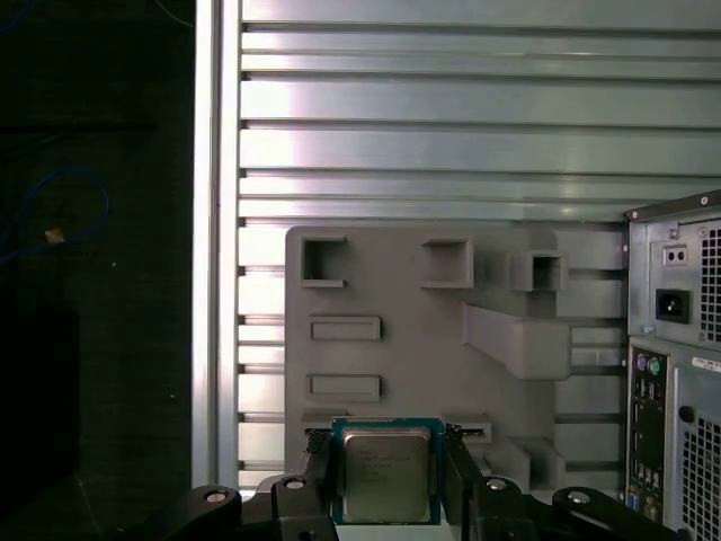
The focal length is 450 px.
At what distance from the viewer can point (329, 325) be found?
0.35 meters

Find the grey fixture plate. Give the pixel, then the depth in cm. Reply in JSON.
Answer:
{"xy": [404, 337], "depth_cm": 35.7}

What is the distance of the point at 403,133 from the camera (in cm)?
36.4

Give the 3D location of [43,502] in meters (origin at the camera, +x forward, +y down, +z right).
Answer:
(1.195, 0.613, -0.861)

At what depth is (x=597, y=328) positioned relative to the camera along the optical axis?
36.6 centimetres

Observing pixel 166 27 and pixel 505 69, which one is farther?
pixel 166 27

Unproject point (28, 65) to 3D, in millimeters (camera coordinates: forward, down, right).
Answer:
(1181, -563, -890)

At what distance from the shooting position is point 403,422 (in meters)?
0.15

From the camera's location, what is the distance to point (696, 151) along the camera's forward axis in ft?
1.20

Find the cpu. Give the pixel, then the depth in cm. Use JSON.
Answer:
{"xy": [385, 475], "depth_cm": 14.5}

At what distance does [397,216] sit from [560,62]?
0.19 m

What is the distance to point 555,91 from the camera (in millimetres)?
364

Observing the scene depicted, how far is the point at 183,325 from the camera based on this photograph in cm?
119.6

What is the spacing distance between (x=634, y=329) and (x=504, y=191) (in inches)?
6.02

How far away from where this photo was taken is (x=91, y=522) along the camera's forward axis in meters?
1.20

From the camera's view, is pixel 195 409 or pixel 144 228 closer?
pixel 195 409

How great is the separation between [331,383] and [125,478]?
45.00 inches

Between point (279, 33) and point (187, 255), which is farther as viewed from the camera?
point (187, 255)

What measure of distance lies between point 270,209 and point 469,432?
23.4 centimetres
